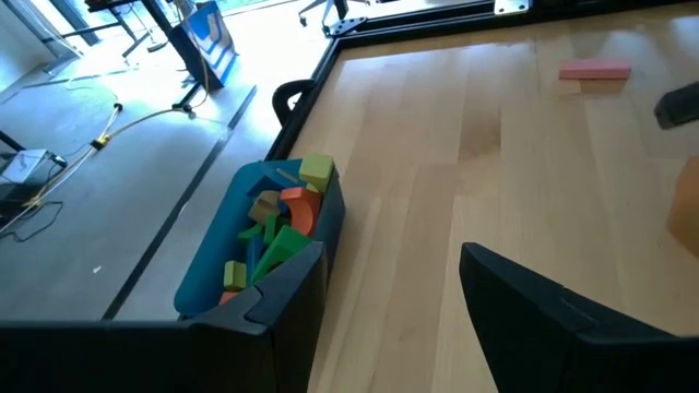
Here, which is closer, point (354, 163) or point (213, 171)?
point (354, 163)

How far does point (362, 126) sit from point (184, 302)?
328 mm

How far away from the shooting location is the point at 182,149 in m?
2.356

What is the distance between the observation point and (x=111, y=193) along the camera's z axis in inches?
88.31

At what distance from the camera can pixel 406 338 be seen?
1.022 ft

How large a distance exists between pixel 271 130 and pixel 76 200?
4.539ft

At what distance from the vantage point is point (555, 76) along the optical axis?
47.0cm

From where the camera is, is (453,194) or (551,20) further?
(551,20)

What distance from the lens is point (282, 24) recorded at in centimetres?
327.5

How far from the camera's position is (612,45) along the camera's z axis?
479mm

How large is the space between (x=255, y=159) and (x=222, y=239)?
1.771m

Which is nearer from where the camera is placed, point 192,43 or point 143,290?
point 143,290

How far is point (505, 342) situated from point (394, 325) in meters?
0.256

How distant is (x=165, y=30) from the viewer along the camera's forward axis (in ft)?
8.257

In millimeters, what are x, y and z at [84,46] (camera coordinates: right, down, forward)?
(-3023, -1733, 3942)

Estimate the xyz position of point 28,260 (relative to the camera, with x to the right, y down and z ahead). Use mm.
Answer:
(-1889, 352, 2041)

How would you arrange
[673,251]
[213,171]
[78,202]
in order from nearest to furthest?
1. [673,251]
2. [213,171]
3. [78,202]

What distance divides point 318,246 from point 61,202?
2972 mm

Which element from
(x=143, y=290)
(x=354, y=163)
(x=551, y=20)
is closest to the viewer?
(x=354, y=163)

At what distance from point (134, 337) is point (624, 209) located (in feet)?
1.325

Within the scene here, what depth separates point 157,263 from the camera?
1.741m

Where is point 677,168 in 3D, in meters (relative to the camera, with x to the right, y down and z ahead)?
(0.315, -0.030, 0.339)

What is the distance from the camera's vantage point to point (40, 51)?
394.5 centimetres
